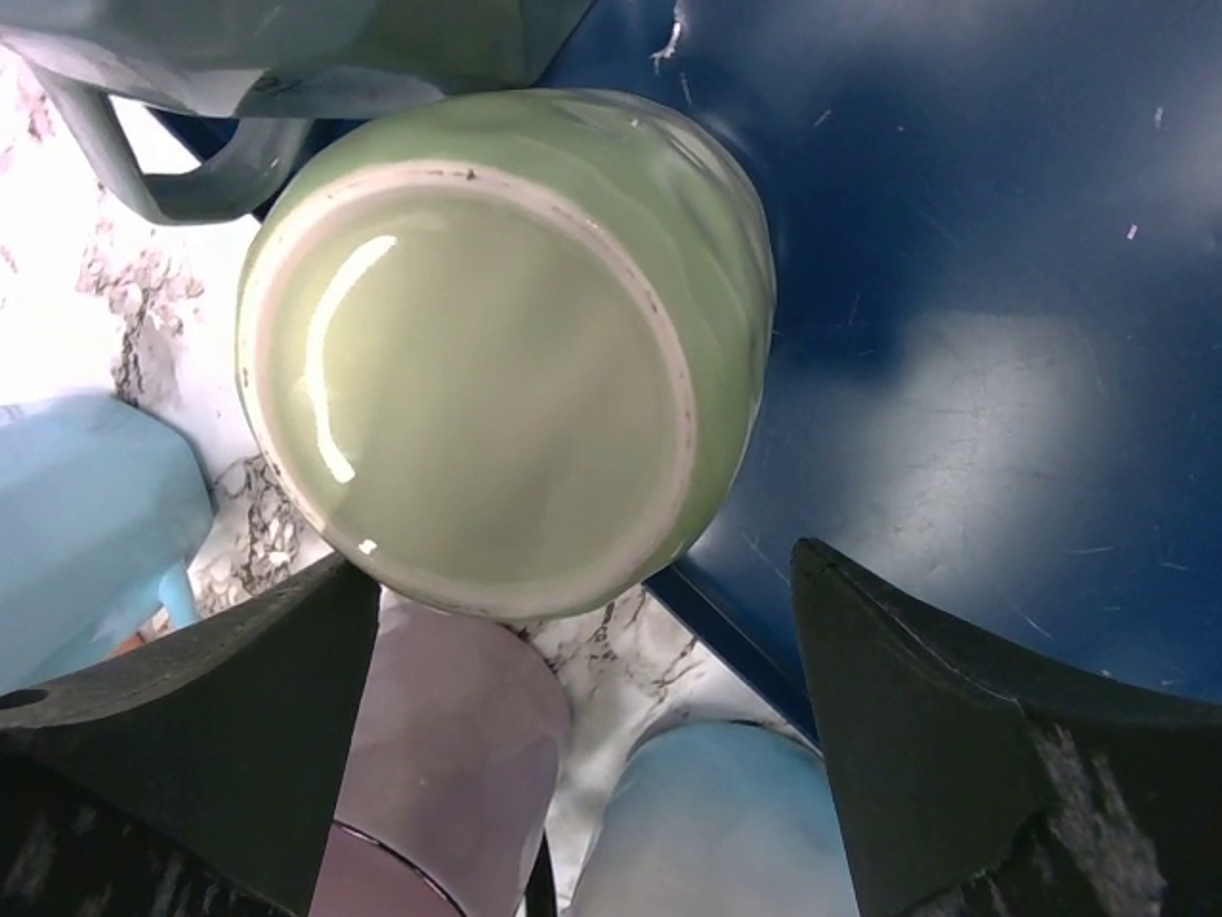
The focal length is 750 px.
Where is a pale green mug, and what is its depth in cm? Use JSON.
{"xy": [506, 295], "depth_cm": 9.2}
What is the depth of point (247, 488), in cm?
24.8
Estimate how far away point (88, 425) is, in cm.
21.9
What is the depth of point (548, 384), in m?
0.096
